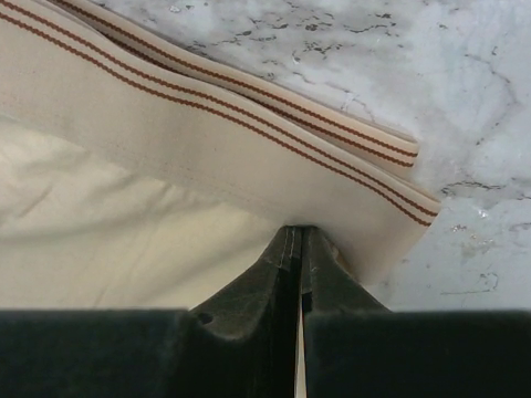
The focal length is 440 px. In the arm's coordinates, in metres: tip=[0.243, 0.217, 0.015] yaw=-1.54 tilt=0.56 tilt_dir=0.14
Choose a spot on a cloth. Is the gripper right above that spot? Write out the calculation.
Cloth: pixel (136, 168)
Where the gripper would land: (305, 235)
Gap right in the image ≈ -0.056 m
Gap up in the image ≈ 0.025 m
Image right, in the arm's axes = (cos(yaw), sin(yaw)) = (cos(-1.54), sin(-1.54)) = (0.031, -1.000)
Image up, in the arm's axes = (-sin(yaw), cos(yaw)) = (1.000, 0.031)
Move = gap right × image right + gap up × image up = -0.056 × (0.031, -1.000) + 0.025 × (1.000, 0.031) = (0.023, 0.057) m
Goal = tip + move = (0.243, 0.217) + (0.023, 0.057) = (0.266, 0.274) m
Distance to move = √(0.023² + 0.057²) = 0.061 m
Lined up (within 0.02 m)? 0.061 ≥ 0.02, so no
